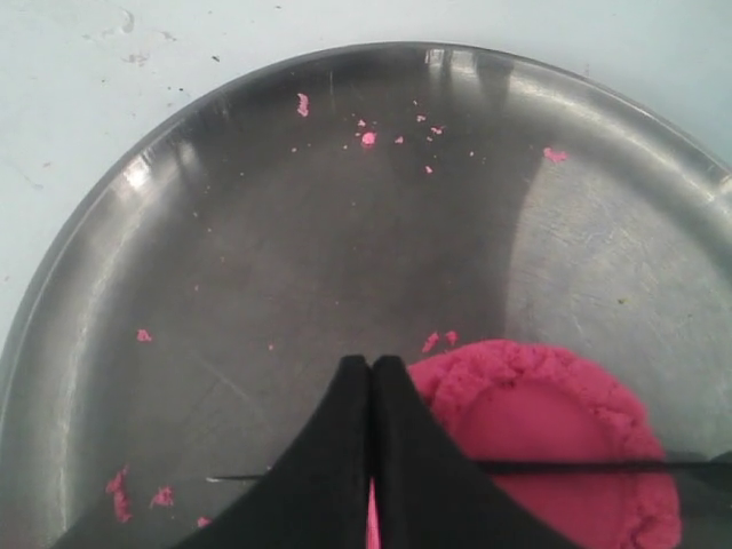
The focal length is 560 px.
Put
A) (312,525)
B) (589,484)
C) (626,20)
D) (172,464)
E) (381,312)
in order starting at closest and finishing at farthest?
(312,525) → (589,484) → (172,464) → (381,312) → (626,20)

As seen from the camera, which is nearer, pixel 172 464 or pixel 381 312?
pixel 172 464

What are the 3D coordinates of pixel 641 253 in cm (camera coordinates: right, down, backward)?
(10.0, 0.2, -20.6)

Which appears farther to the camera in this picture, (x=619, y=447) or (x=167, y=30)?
(x=167, y=30)

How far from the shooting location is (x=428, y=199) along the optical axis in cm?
19.9

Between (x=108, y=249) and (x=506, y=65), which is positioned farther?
(x=506, y=65)

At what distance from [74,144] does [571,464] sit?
17.2cm

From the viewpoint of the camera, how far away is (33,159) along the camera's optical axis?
180 mm

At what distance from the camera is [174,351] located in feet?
0.511

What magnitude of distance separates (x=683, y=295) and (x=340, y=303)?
0.402 feet

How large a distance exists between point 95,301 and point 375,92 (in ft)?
0.400

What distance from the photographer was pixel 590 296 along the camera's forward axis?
0.633 feet

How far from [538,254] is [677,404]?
0.063 metres

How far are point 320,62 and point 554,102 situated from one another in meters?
0.094

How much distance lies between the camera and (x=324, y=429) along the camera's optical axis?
0.086m

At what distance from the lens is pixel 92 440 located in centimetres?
14.0

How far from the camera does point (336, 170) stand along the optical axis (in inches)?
7.78

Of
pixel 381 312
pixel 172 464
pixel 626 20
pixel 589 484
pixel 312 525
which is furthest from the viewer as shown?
pixel 626 20

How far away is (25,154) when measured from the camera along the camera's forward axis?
0.180 metres

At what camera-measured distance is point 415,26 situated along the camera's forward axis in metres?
0.248

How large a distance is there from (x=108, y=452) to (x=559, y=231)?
0.159 meters

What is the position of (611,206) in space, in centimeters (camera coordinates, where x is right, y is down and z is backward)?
(9.3, -1.6, -21.4)

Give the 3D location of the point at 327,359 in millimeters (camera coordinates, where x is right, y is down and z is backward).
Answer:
(-11, 32, -164)
